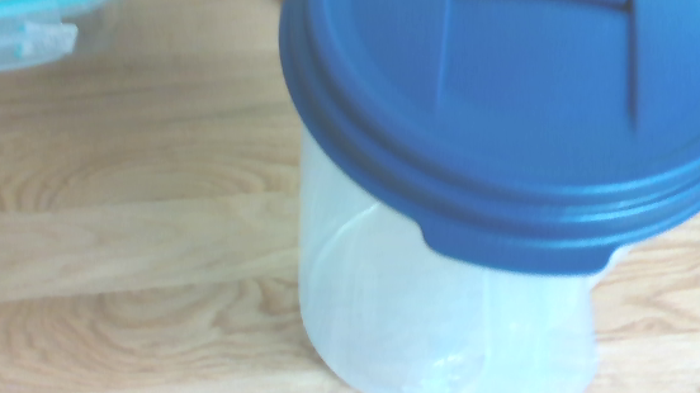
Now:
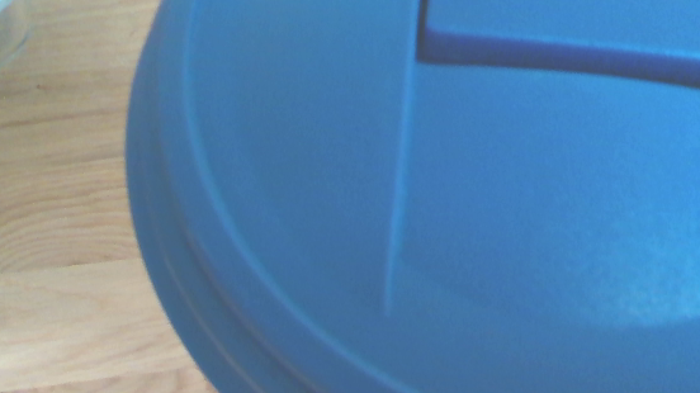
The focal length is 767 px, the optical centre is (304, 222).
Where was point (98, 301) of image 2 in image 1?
[176, 228]
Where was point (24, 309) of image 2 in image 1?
[118, 233]
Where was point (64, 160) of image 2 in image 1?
[146, 122]
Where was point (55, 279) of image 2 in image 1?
[141, 211]
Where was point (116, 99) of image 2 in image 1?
[186, 77]
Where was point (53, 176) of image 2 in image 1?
[138, 134]
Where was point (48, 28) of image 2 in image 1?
[132, 21]
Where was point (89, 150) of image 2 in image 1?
[166, 115]
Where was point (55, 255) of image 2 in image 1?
[141, 193]
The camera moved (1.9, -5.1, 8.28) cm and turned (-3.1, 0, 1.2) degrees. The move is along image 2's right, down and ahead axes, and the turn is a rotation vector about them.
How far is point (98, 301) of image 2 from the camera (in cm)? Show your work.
Same point in image 1: (176, 228)
Lens distortion: small
Corrected for the turn = (176, 228) rotated by (3.1, 0, -1.2) degrees = (176, 189)
Parallax in y = 189 - 301 = -112 px
Pixels from centre = 189 - 222 = -33 px
Depth = (focal length * move down - pixels from centre * move ahead) / parallax = (767 * (-5.1) - (-33) * 8.28) / (-112) = (-3911.7 - (-273.24)) / (-112) = -3638.46 / (-112) = 32.5 cm
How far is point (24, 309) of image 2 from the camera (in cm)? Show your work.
Same point in image 1: (118, 233)
Lens distortion: small
Corrected for the turn = (118, 233) rotated by (3.1, 0, -1.2) degrees = (118, 195)
Parallax in y = 195 - 309 = -114 px
Pixels from centre = 195 - 222 = -27 px
Depth = (focal length * move down - pixels from centre * move ahead) / parallax = (767 * (-5.1) - (-27) * 8.28) / (-114) = (-3911.7 - (-223.56)) / (-114) = -3688.14 / (-114) = 32.4 cm
